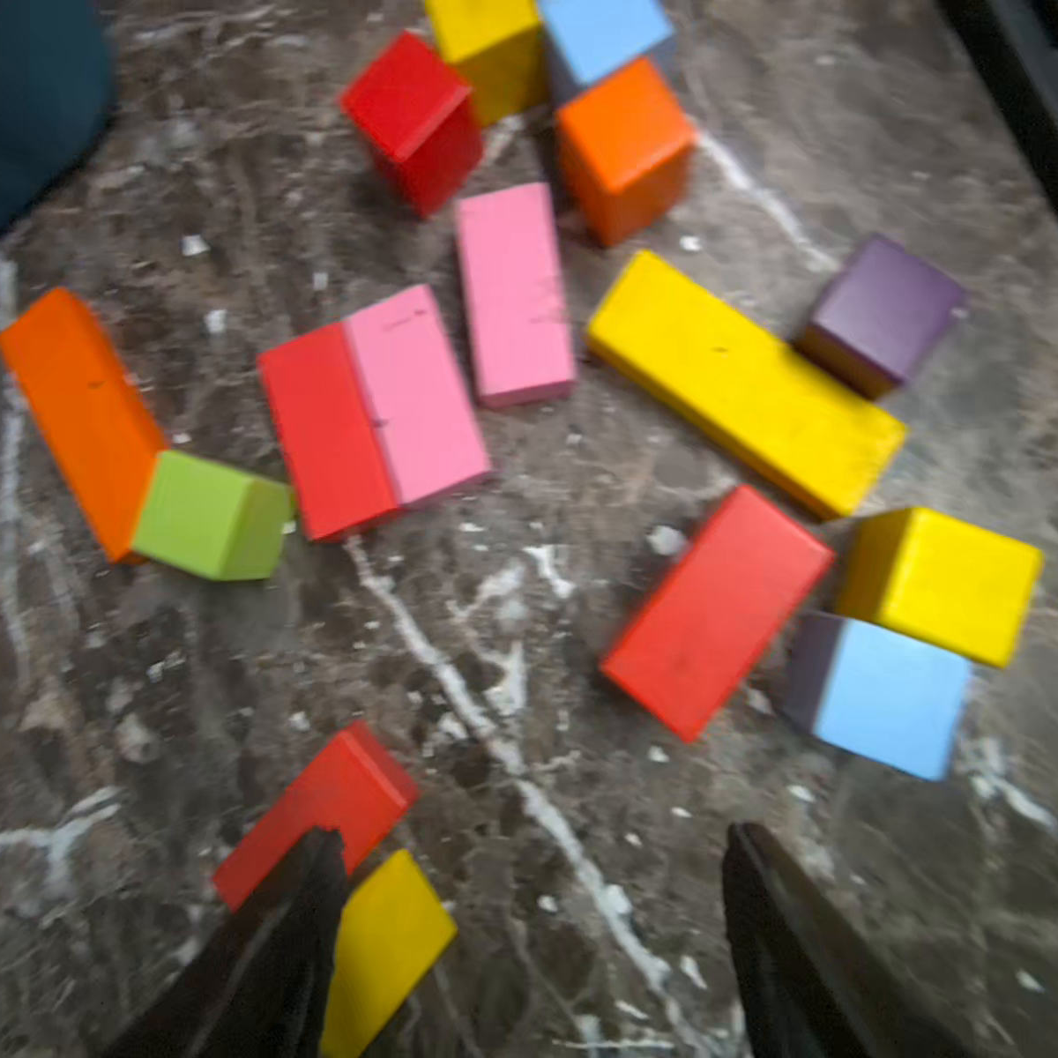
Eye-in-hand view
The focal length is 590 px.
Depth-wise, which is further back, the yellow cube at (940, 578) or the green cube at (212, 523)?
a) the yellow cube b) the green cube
b

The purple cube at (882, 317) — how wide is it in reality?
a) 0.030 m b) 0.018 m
a

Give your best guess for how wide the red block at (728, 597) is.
0.030 m.

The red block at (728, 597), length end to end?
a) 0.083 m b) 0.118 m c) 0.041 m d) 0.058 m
d

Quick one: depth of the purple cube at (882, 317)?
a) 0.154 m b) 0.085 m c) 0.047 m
a

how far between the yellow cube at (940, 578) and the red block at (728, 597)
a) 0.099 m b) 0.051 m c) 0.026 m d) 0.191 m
b

